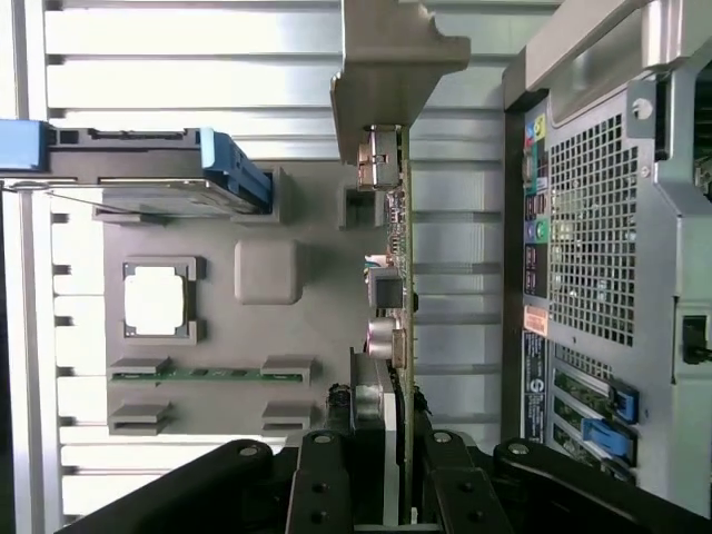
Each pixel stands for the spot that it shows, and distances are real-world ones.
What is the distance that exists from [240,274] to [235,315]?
0.15 metres

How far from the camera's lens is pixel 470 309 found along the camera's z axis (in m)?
0.34

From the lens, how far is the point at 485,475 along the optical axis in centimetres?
8.7

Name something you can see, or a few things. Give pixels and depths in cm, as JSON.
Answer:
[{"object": "gray holder", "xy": [317, 302], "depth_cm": 33.4}]

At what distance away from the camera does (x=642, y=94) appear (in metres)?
0.18

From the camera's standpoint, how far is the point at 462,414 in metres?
0.34

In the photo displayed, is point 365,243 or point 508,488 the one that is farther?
point 365,243

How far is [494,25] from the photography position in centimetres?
32.9

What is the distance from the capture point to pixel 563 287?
0.26 m

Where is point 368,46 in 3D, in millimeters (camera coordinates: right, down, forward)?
(3, -46, 88)

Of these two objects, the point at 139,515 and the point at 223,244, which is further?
the point at 223,244

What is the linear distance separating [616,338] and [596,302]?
2.3 centimetres

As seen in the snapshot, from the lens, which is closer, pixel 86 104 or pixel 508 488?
pixel 508 488

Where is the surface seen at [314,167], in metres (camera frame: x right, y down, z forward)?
(-0.031, -0.079, 0.332)

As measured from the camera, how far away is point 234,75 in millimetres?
332

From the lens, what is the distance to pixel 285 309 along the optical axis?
0.33 m

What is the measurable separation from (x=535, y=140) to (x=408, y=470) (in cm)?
26.1

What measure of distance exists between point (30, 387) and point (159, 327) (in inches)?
4.92
